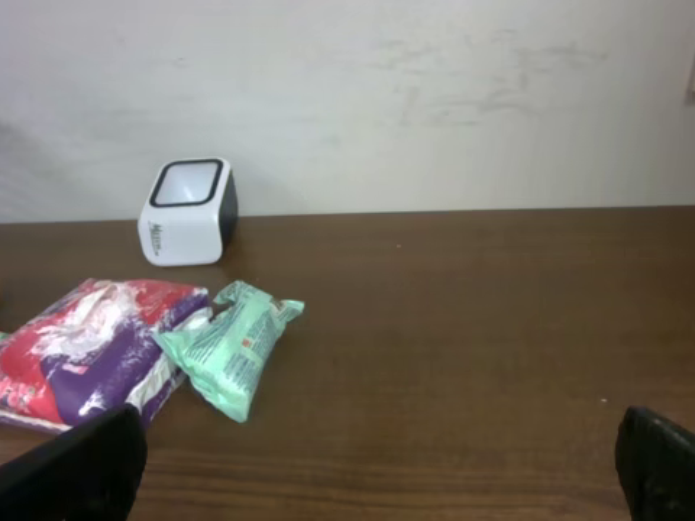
Given point <118, 120> and point <102, 424>, the farther one from the lens is point <118, 120>.
Given point <520, 337> and point <330, 162>, the farther one from the lens is point <330, 162>.
Given point <406, 136> and point <506, 388>, the farther one from the lens is point <406, 136>.
Straight-line distance, point <406, 136> to point <330, 162>: 103 millimeters.
Measured point to point, point <339, 151> and point <506, 388> are 378 millimeters apart.
The actual distance between point <520, 337> and point <118, 120> is close to 556 millimeters.
